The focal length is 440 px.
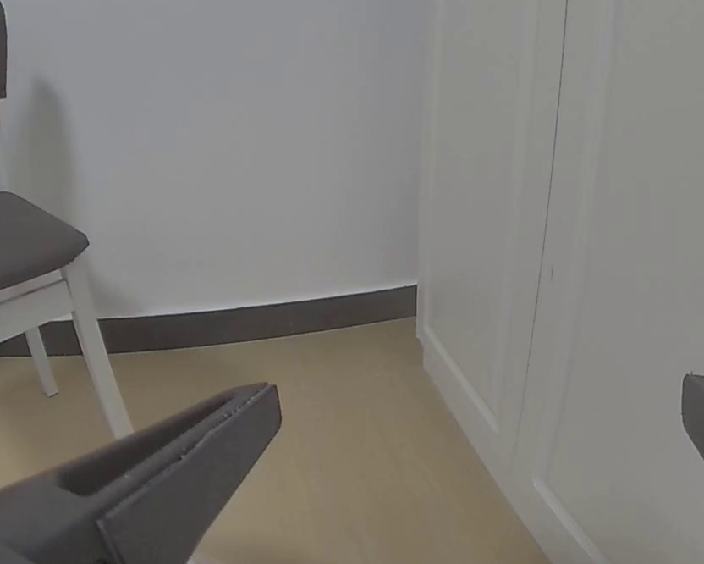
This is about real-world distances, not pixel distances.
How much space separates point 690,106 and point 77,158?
1034 mm

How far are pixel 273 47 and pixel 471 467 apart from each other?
2.863ft

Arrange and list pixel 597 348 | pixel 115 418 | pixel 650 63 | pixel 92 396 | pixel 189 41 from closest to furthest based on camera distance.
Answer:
pixel 650 63
pixel 597 348
pixel 115 418
pixel 189 41
pixel 92 396

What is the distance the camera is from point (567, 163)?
0.374m

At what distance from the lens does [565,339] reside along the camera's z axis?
0.425 metres

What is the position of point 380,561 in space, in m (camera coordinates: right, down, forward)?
(0.021, 0.403, 0.610)

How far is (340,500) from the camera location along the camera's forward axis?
71.2cm

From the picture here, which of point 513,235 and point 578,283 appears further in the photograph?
point 513,235

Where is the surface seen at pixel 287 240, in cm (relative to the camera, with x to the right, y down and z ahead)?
(-14.7, -8.9, 101.9)

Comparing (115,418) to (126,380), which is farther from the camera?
(126,380)

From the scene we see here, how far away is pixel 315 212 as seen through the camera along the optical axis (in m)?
1.003

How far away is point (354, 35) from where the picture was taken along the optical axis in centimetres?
83.5

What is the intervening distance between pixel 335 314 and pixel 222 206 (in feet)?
1.241

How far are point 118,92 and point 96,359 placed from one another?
52.6 centimetres

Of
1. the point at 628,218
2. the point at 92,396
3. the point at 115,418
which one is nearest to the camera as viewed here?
the point at 628,218

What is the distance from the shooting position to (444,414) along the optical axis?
86.7 centimetres

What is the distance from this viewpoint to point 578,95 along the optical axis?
337 mm

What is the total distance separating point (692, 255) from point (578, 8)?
0.812ft

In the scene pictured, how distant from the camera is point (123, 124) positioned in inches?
33.20

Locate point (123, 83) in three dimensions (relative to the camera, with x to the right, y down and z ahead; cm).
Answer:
(-47.7, -36.3, 80.6)

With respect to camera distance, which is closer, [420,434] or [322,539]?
[322,539]

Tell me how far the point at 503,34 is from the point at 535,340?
0.368 meters

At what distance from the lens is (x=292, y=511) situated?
0.697 meters
